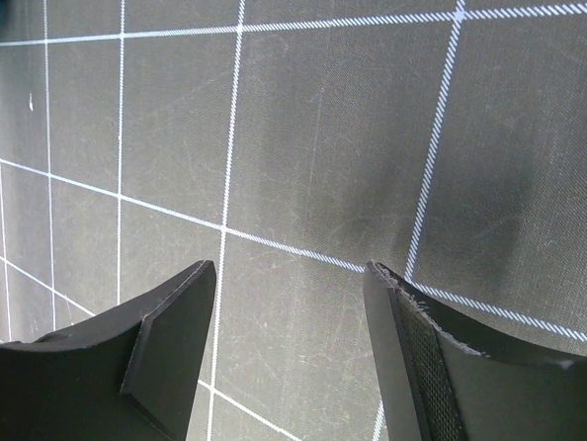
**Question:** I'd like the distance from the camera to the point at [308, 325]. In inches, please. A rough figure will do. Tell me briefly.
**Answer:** In camera coordinates, the point at [308, 325] has a depth of 8 inches.

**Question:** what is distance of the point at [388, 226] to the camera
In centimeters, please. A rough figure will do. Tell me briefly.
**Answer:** The distance from the camera to the point at [388, 226] is 17 centimeters.

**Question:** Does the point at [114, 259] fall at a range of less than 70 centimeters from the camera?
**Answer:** Yes.

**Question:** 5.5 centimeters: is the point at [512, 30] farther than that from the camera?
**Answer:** Yes.

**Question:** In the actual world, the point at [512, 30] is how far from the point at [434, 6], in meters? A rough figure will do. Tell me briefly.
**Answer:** The real-world distance between the point at [512, 30] and the point at [434, 6] is approximately 0.03 meters.

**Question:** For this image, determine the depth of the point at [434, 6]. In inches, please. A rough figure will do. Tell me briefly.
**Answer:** The depth of the point at [434, 6] is 6 inches.

